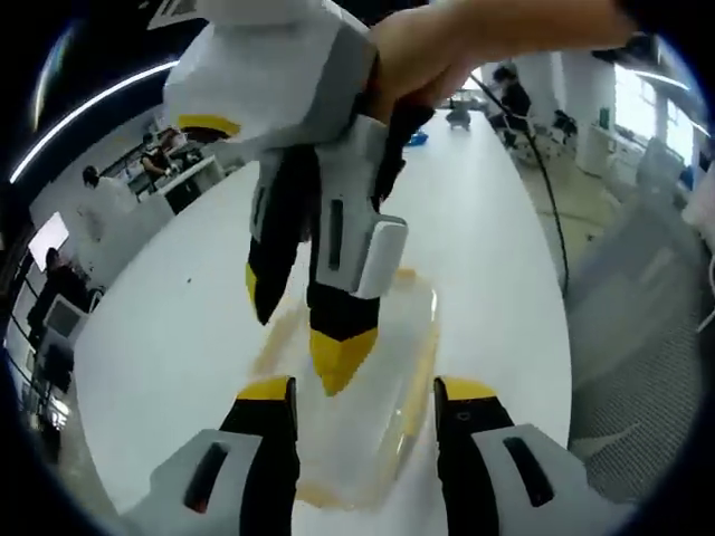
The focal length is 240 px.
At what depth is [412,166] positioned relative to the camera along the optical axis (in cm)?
54.4

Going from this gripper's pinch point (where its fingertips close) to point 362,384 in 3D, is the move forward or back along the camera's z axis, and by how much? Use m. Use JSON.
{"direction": "forward", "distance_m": 0.071}

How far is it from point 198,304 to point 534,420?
0.463m

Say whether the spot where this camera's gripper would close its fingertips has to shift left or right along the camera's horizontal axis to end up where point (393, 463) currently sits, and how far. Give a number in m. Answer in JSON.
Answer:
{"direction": "right", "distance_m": 0.025}

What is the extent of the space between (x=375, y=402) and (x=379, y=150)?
190 millimetres

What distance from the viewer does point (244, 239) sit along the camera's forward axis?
43.2cm

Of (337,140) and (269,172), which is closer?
(337,140)

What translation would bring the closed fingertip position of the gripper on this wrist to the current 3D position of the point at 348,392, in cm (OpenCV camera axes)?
(-1.3, 6.2, 6.8)

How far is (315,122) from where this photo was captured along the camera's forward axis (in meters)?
0.062

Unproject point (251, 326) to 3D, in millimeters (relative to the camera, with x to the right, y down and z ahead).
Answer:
(-141, 74, 266)

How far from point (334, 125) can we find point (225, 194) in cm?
85.4

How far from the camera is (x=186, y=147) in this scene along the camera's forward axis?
2.965 metres

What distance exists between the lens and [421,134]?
69.2cm

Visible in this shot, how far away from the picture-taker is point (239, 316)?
0.282 metres

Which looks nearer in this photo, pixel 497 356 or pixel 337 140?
pixel 337 140

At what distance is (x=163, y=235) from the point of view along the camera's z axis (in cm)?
63.3

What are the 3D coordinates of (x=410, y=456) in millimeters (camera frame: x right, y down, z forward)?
(36, 148, 140)

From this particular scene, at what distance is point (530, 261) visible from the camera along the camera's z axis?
0.847 ft

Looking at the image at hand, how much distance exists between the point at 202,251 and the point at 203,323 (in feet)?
0.766

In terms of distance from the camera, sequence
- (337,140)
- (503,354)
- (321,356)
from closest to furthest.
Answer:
(337,140)
(321,356)
(503,354)

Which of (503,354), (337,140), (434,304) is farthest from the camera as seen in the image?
(434,304)

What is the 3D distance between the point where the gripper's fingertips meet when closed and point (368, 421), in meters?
0.091

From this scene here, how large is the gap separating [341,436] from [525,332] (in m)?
0.201

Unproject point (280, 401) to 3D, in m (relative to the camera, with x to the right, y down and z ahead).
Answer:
(-0.034, 0.055, 0.082)

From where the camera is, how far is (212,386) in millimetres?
208

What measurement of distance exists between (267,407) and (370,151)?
0.332ft
